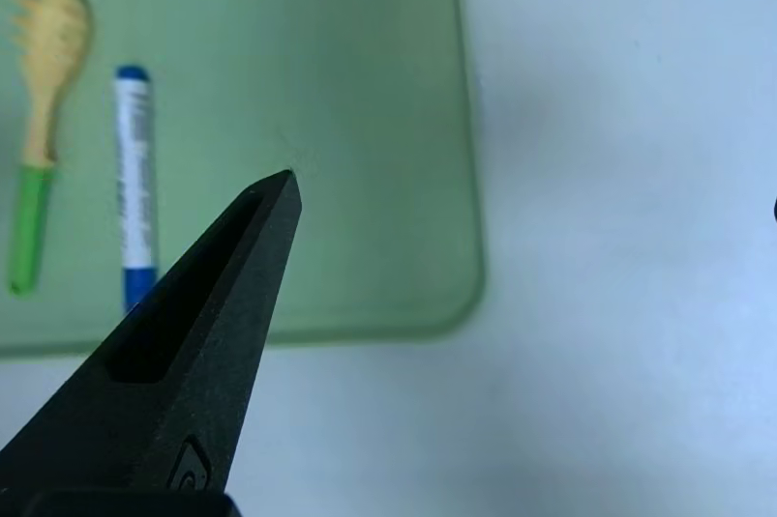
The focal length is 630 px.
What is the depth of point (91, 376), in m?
0.07
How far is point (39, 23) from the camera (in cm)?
35.5
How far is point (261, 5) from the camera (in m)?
0.34
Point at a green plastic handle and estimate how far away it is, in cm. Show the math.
Pixel: (35, 177)
Endpoints: (19, 295), (36, 168)
Apparent span = √((36 - 19)² + (295 - 168)²) = 128 px
Real span ≈ 7.8 cm
Depth = focal length · real span / apparent span = 630 · 7.8 / 128 = 38.4 cm
